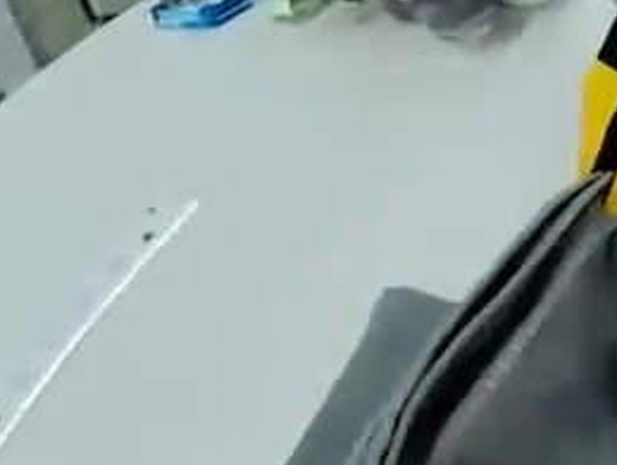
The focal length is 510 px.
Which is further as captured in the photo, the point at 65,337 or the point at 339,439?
the point at 65,337

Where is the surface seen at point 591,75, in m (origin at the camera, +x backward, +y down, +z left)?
(-0.158, -0.060, -0.101)

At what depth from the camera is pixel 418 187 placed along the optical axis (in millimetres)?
386

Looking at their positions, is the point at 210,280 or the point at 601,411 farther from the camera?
the point at 210,280

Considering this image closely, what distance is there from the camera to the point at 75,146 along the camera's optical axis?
0.565m

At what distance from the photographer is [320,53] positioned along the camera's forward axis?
0.586 meters

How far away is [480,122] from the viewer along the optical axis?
43.2 centimetres

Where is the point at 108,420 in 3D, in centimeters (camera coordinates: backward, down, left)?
(-29.9, 11.9, 13.6)

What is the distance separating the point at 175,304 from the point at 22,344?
147 millimetres

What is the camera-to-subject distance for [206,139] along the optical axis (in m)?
0.500

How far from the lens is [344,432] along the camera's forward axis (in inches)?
10.02

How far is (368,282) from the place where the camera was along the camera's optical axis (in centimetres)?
33.3

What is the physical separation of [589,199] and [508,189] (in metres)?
0.222

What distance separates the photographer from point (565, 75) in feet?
1.538

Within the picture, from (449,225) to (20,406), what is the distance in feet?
1.144

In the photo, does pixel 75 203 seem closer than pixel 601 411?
No

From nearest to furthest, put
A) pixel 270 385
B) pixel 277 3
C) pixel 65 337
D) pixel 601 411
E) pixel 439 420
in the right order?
pixel 439 420
pixel 601 411
pixel 270 385
pixel 65 337
pixel 277 3

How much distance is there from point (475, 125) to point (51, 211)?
42.6 cm

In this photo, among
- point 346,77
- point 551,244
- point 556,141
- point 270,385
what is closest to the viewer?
point 551,244

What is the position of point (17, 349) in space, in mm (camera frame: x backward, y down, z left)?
(-360, 89, 244)

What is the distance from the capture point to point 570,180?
360 mm

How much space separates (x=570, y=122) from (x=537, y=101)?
46 mm

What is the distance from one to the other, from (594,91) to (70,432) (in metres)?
0.354
